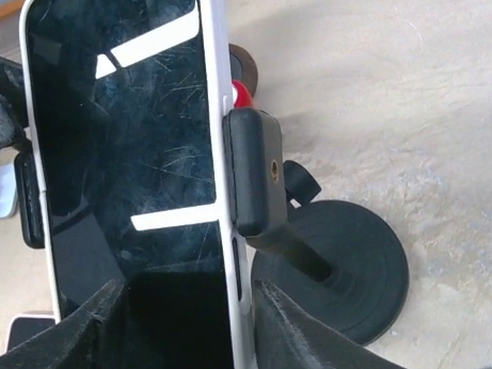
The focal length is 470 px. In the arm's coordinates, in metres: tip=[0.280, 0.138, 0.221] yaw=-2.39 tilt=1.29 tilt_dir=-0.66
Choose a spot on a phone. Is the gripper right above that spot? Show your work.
Phone: at (125, 54)
Going straight down, the gripper lands at: (190, 288)
Offset right in the image ≈ 0.000 m
Offset up in the image ≈ 0.063 m
Image right, in the arm's axes = (cos(yaw), sin(yaw)) = (cos(-2.39), sin(-2.39)) = (-0.731, -0.683)
Image up, in the arm's axes = (-sin(yaw), cos(yaw)) = (0.683, -0.731)
Move = offset right · image right + offset up · image up = 0.000 · (-0.731, -0.683) + 0.063 · (0.683, -0.731) = (0.043, -0.046) m
Target = tip + move = (0.280, 0.138) + (0.043, -0.046) = (0.323, 0.092) m
Length of the move = √(0.043² + (-0.046)²) = 0.063 m
Lined up (within 0.02 m)? 0.063 ≥ 0.02, so no
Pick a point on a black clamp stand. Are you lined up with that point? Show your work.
Black clamp stand: at (329, 255)
Going straight down, the gripper lands at: (190, 288)
Offset right in the image ≈ 0.001 m
Offset up in the image ≈ 0.067 m
Image right, in the arm's axes = (cos(yaw), sin(yaw)) = (cos(-2.39), sin(-2.39)) = (-0.731, -0.683)
Image up, in the arm's axes = (-sin(yaw), cos(yaw)) = (0.683, -0.731)
Move = offset right · image right + offset up · image up = 0.001 · (-0.731, -0.683) + 0.067 · (0.683, -0.731) = (0.045, -0.050) m
Target = tip + move = (0.280, 0.138) + (0.045, -0.050) = (0.325, 0.088) m
Length of the move = √(0.045² + (-0.050)²) = 0.067 m
Lined up (within 0.02 m)? 0.067 ≥ 0.02, so no
